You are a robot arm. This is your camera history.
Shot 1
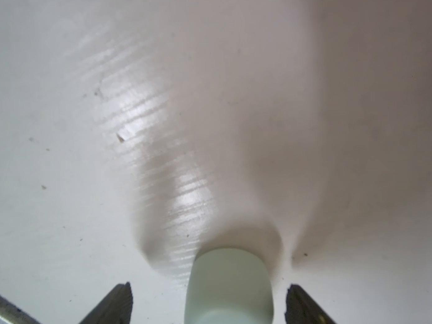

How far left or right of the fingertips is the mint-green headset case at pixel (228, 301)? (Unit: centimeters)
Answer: Right by 0.8 centimeters.
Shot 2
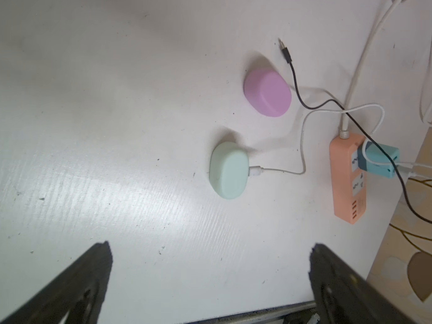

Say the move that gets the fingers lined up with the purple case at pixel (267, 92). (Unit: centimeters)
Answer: Right by 6.2 centimeters and up by 2.7 centimeters.
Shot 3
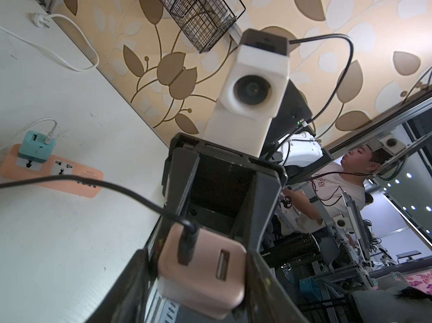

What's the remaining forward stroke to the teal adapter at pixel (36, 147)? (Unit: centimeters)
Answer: 22.5 centimeters.
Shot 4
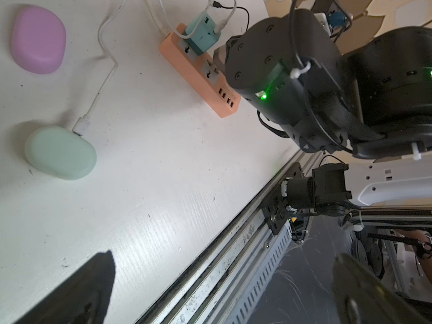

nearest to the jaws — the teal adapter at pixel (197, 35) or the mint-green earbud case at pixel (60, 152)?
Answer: The mint-green earbud case.
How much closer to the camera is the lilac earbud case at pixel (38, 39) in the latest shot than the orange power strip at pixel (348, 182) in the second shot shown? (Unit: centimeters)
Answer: 12.7 centimeters.
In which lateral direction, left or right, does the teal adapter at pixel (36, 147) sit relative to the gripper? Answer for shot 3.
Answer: Left.
